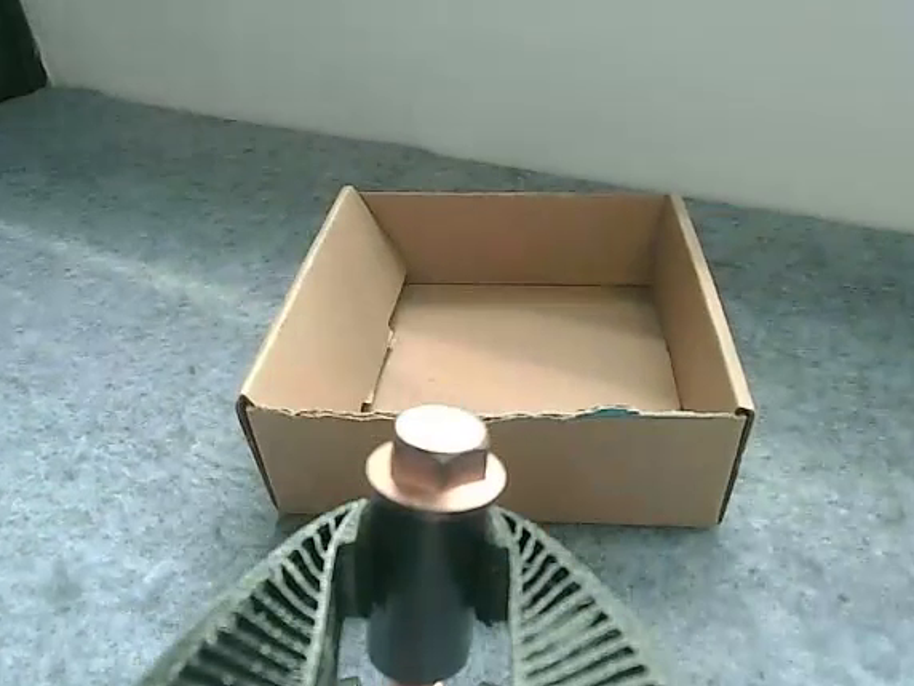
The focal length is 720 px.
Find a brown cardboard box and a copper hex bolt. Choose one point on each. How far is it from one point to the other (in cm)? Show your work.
Brown cardboard box: at (606, 466), depth ≈ 21.6 cm
Copper hex bolt: at (433, 462), depth ≈ 10.3 cm
Difference in the image plane ≈ 4.8 cm
Depth difference = 21.6 − 10.3 = 11.3 cm
Distance = √(difference in the image plane² + depth difference²) = √(4.8² + 11.3²) = 12.3 cm
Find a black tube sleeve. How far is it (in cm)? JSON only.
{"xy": [421, 610], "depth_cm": 11.1}
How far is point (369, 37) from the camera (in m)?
0.47
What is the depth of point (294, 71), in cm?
52.1
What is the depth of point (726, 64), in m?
0.38
